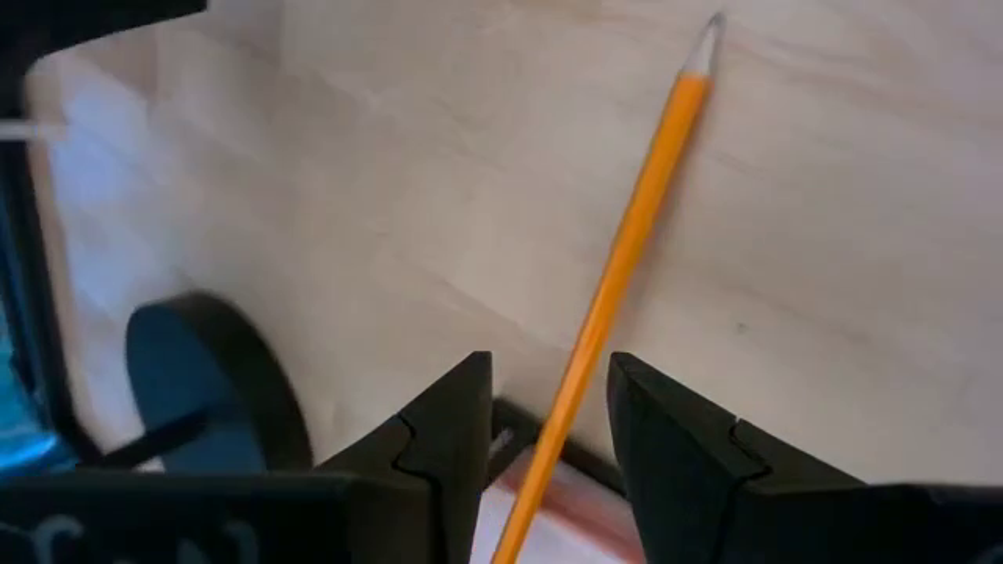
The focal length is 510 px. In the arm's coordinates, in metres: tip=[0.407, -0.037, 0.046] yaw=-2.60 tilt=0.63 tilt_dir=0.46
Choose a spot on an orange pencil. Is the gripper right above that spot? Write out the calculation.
Orange pencil: at (619, 282)
Spot straight below the gripper: (639, 312)
Error right in the picture ≈ -0.003 m
Error up in the picture ≈ 0.010 m
Picture right, in the arm's axes = (cos(yaw), sin(yaw)) = (cos(-2.60), sin(-2.60)) = (-0.857, -0.516)
Picture up, in the arm's axes = (-sin(yaw), cos(yaw)) = (0.516, -0.857)
Move = error right × picture right + error up × picture up = -0.003 × (-0.857, -0.516) + 0.010 × (0.516, -0.857) = (0.008, -0.007) m
New position = tip + move = (0.407, -0.037) + (0.008, -0.007) = (0.415, -0.044) m
Distance to move = √(0.008² + (-0.007)²) = 0.011 m
Lined up (within 0.02 m)? 0.011 < 0.02, so yes
